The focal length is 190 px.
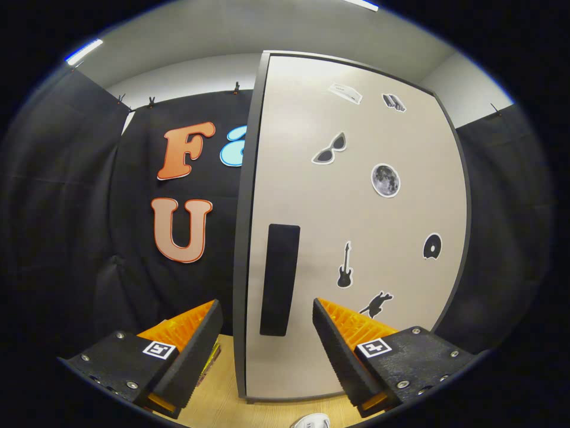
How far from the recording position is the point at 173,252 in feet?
2.348

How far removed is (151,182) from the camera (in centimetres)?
74.6

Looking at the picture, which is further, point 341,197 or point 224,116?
point 224,116

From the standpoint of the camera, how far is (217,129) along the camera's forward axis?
0.776 metres

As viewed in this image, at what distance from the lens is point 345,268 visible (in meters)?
0.212

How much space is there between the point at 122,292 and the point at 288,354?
0.967 metres

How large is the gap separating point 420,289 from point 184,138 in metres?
1.026

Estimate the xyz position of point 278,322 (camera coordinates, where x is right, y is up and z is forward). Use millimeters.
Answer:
(-5, -146, 196)

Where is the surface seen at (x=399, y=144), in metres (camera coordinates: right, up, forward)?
(0.163, 0.112, 0.225)

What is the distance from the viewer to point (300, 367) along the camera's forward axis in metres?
0.205

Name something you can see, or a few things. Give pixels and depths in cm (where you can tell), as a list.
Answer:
- white shoe (312, 422)
- tall beige shoe cabinet (359, 238): 21.5 cm
- dark vertical handle (279, 279): 19.7 cm

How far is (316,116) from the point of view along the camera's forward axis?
22.3 centimetres

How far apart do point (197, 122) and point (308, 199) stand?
876 mm

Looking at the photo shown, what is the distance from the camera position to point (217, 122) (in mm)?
783

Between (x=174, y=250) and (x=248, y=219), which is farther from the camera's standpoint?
(x=174, y=250)

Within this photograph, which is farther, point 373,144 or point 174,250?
point 174,250

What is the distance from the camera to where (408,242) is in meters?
0.217

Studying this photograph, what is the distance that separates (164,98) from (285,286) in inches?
52.40
